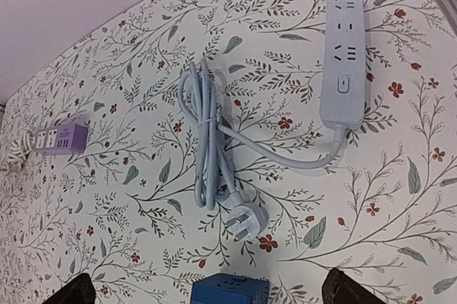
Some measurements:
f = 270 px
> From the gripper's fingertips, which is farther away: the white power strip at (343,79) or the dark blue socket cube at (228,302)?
The white power strip
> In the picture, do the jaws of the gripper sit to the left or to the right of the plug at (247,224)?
Left
